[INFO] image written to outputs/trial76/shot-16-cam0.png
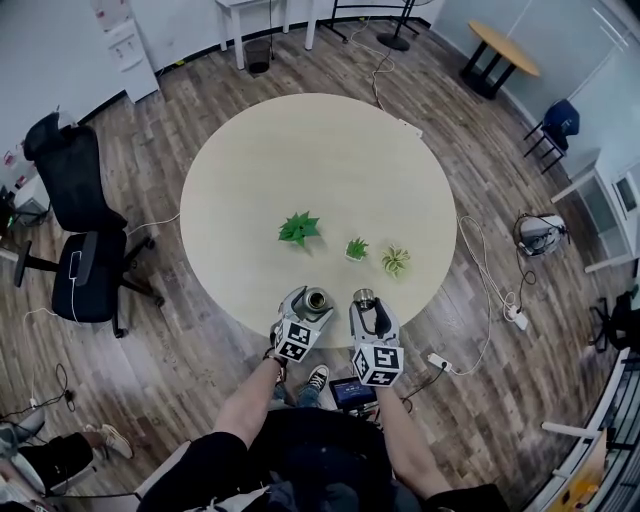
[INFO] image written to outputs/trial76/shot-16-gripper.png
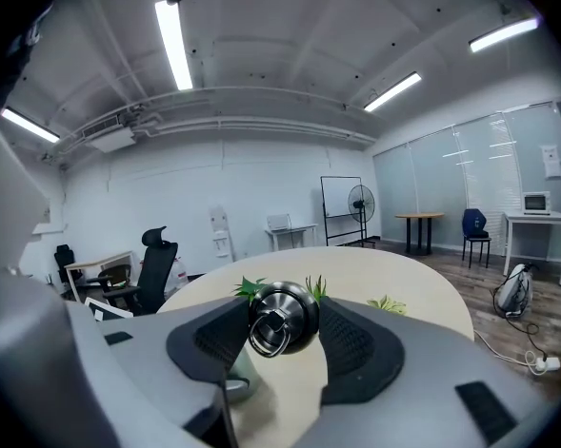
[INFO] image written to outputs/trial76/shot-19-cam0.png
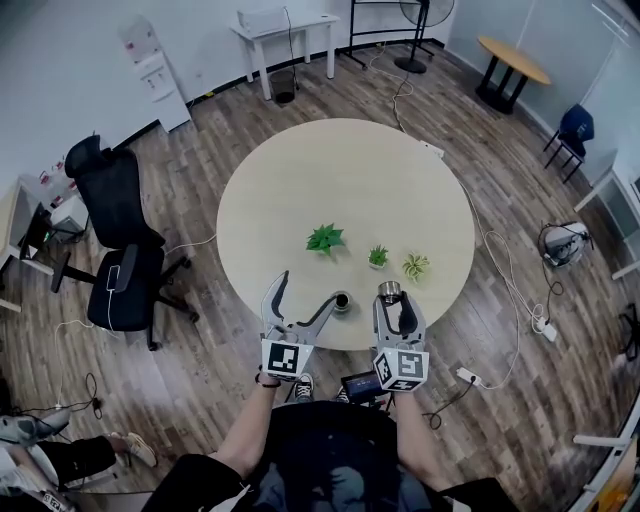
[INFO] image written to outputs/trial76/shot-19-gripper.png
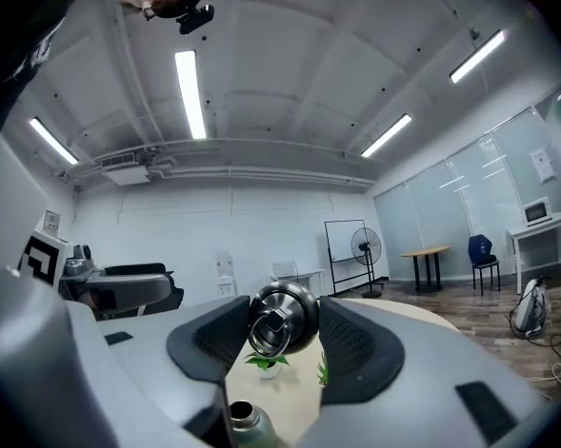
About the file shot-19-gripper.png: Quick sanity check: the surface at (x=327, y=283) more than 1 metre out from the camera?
Yes
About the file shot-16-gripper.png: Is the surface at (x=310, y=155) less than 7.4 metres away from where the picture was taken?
Yes
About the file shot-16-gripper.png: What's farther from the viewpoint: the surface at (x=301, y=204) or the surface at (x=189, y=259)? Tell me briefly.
Farther: the surface at (x=301, y=204)
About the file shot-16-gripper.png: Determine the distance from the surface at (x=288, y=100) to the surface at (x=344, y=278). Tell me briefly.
About 3.23 metres apart.
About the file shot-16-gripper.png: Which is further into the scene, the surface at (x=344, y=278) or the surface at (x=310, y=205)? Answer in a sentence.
I'd go with the surface at (x=310, y=205).
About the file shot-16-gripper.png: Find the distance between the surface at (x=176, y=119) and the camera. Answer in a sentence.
I'd say 2.05 metres.
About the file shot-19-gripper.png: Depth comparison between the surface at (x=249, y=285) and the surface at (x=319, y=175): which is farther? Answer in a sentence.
The more distant is the surface at (x=319, y=175).
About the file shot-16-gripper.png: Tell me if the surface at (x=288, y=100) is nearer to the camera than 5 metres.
Yes
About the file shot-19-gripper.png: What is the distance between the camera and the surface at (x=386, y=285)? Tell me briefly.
Estimated at 2.71 metres.
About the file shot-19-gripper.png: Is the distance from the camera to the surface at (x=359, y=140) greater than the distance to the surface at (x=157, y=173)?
Yes
